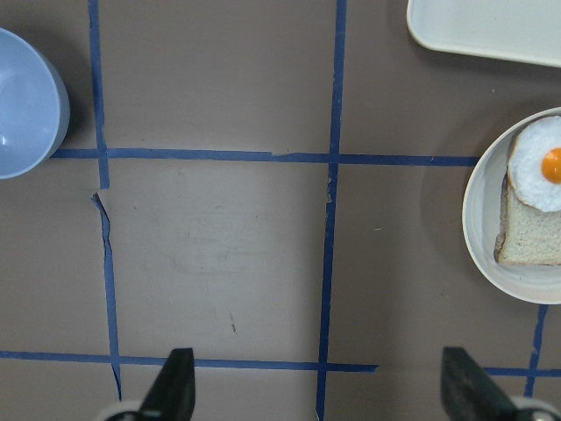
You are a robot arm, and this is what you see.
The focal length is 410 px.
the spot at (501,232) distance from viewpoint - 41.6 cm
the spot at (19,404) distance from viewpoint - 48.2 cm
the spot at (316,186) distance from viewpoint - 42.4 cm
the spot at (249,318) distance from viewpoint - 45.5 cm
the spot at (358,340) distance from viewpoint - 45.7 cm
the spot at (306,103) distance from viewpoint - 40.7 cm
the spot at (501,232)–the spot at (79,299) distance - 45.9 cm
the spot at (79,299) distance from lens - 45.3 cm
